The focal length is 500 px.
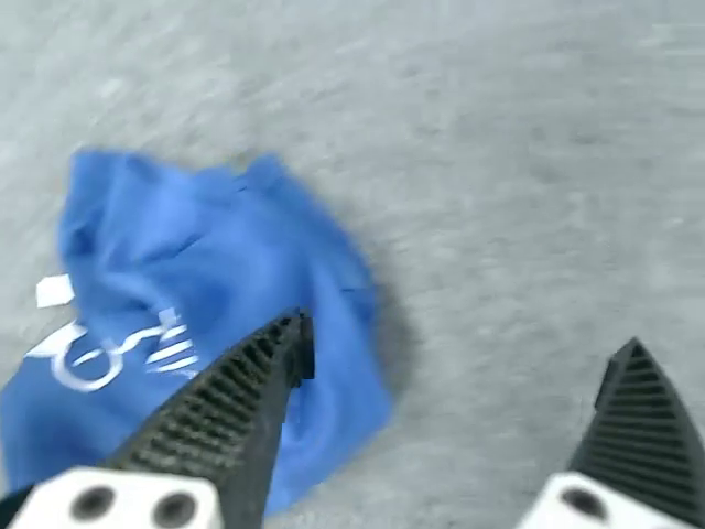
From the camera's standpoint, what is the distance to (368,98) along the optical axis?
0.292m

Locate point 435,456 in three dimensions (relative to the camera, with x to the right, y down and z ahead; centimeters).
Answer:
(4.9, 10.9, 27.6)

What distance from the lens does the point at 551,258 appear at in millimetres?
284

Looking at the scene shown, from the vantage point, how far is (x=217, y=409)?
0.313 feet

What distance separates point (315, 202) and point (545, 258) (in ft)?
0.441

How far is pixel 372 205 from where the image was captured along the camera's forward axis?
11.30 inches

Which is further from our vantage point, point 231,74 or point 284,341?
point 231,74

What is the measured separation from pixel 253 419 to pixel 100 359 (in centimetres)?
21.3

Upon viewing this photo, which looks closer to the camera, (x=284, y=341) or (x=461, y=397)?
(x=284, y=341)

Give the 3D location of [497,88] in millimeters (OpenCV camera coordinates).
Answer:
(88, -98, 292)

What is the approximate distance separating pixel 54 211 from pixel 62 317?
2.43 inches

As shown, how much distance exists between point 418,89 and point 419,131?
2.5 centimetres

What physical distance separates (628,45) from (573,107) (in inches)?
2.01

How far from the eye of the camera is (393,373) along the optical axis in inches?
11.00

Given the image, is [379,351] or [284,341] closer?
[284,341]

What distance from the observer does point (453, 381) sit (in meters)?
0.278

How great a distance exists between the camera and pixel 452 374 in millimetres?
279

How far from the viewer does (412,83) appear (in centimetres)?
29.2

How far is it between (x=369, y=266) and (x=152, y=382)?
13.3 centimetres

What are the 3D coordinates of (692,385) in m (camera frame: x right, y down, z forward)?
(0.192, 0.071, 0.278)

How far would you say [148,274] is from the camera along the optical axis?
267mm
